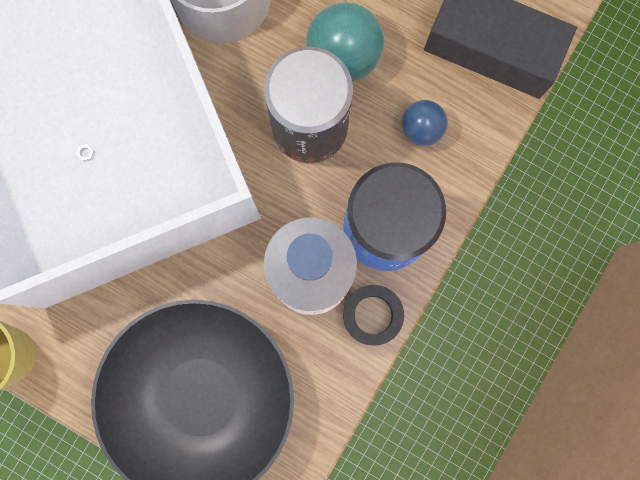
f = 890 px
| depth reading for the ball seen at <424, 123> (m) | 0.739 |
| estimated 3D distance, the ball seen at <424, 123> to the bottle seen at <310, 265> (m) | 0.217 |
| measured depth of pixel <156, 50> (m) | 0.783 |
